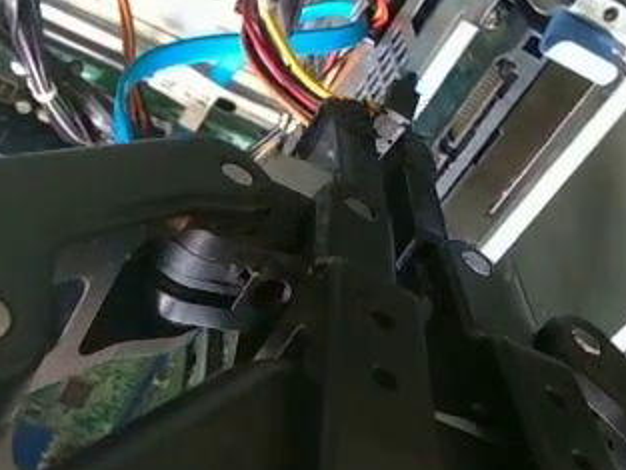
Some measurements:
Is the spot at pixel (339, 161) or is the spot at pixel (403, 111) the farther one from the camera?
[A] the spot at pixel (339, 161) [B] the spot at pixel (403, 111)
[B] the spot at pixel (403, 111)
What's the depth of the spot at pixel (357, 409) in this frame?
[A] 3.6 cm [B] 5.3 cm [C] 2.5 cm [D] 7.7 cm
[D] 7.7 cm
From where this photo was taken, how far away is the spot at pixel (471, 433)?
[A] 15.1 cm [B] 9.3 cm
[B] 9.3 cm
